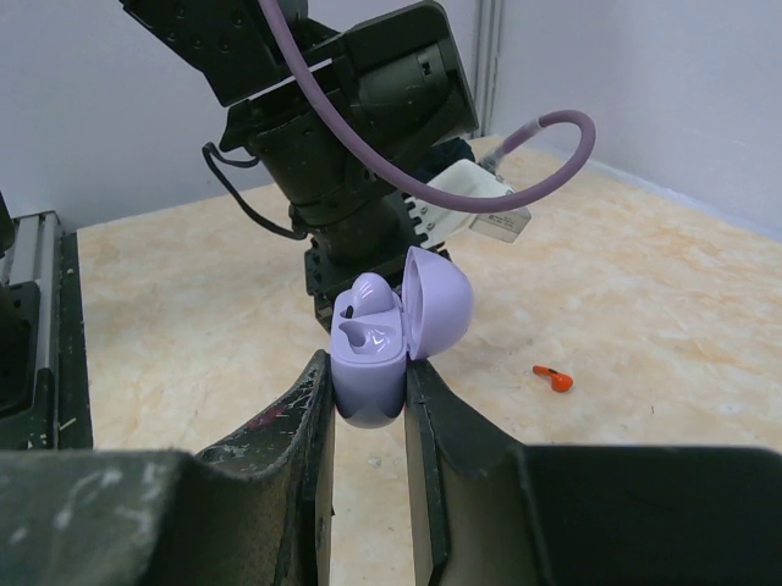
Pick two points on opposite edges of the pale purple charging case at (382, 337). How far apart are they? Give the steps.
Real span ≈ 4.6 cm
Edges: (335, 396), (445, 260)
Apparent span = √((445 - 335)² + (396 - 260)²) = 175 px
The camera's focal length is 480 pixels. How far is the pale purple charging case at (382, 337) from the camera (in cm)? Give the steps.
Distance from the camera = focal length · real span / apparent span = 480 · 4.6 / 175 = 12.6 cm
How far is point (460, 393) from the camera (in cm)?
36.6
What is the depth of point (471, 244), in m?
0.553
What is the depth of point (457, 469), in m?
0.062
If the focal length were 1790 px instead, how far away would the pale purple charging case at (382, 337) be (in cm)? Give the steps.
Distance from the camera = focal length · real span / apparent span = 1790 · 4.6 / 175 = 47.1 cm
